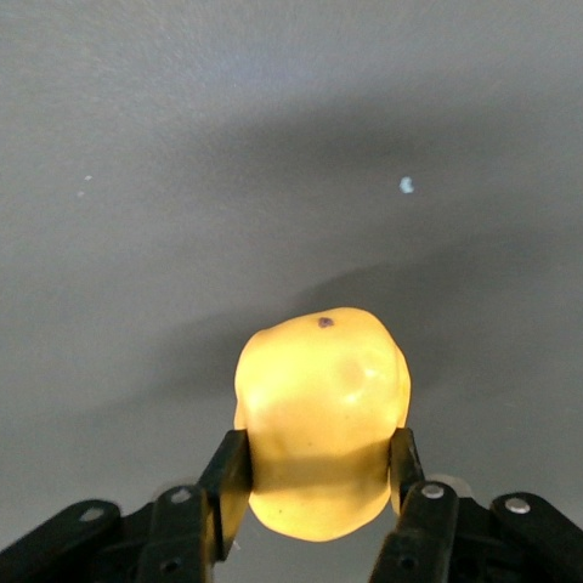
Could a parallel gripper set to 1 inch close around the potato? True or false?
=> false
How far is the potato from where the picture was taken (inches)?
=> Somewhere near 6 inches.
